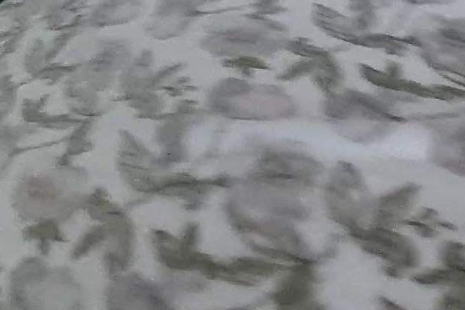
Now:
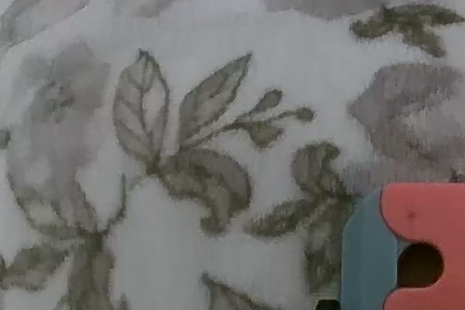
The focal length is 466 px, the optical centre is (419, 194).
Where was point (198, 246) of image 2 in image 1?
[380, 281]
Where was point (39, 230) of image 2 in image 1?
[255, 248]
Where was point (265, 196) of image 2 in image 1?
[424, 262]
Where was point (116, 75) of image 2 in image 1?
[326, 170]
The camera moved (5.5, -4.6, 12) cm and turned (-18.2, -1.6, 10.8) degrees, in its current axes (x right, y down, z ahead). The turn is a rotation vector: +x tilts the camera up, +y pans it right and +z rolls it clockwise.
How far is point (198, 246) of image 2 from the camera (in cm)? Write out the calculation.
In image 1: (380, 281)
Lens distortion: too large to triangulate
Depth by eye ~ 13.0 cm
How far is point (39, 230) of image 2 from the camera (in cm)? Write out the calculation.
In image 1: (255, 248)
Lens distortion: too large to triangulate
Depth by eye ~ 12.9 cm
